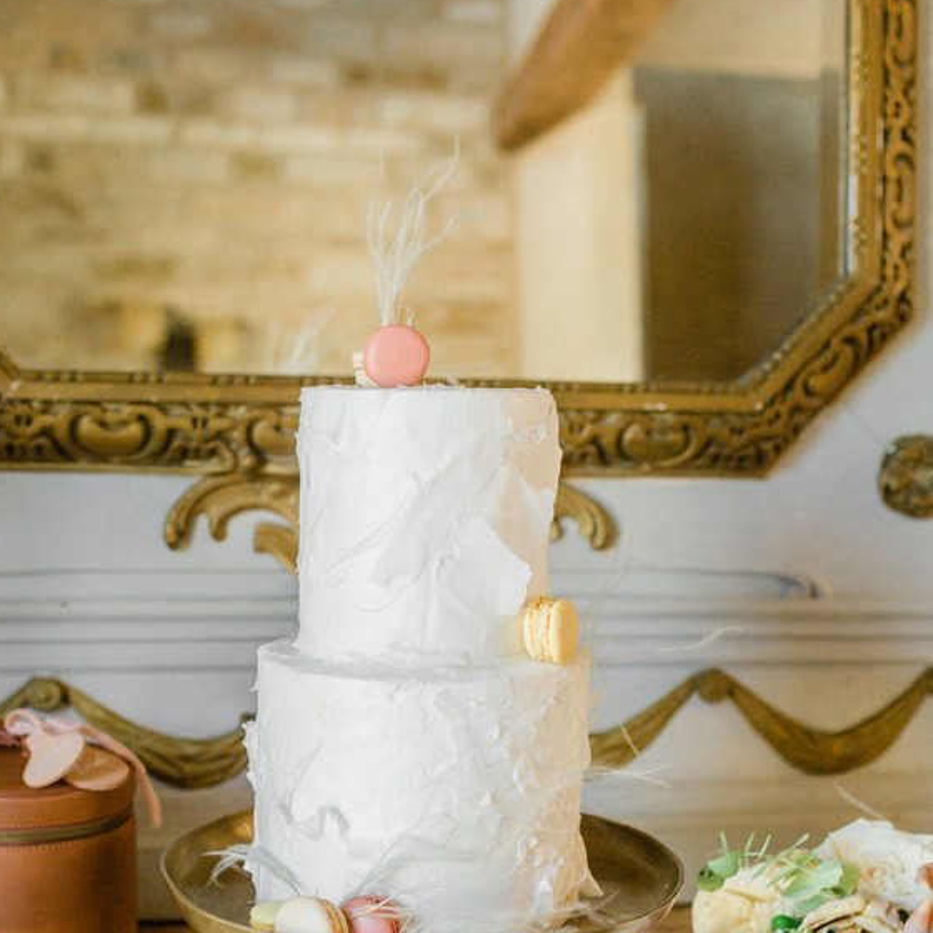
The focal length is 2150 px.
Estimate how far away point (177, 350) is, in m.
1.28
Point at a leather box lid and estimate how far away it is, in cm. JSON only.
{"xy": [9, 795], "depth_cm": 112.6}
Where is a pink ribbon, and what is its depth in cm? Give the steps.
Pixel: (89, 733)
Opposite edges: (9, 712), (160, 803)
Size in pixels = √((160 - 9)² + (803 - 712)²) = 176 px
Actual size ≈ 9.7 cm
Depth = focal length · actual size / size in pixels = 2150 · 9.7 / 176 = 118.5 cm
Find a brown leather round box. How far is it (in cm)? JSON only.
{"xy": [34, 875], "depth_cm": 113.0}
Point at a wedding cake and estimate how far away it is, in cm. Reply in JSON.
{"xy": [424, 670], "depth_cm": 99.2}
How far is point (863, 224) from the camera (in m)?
1.35
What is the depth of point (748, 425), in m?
1.35
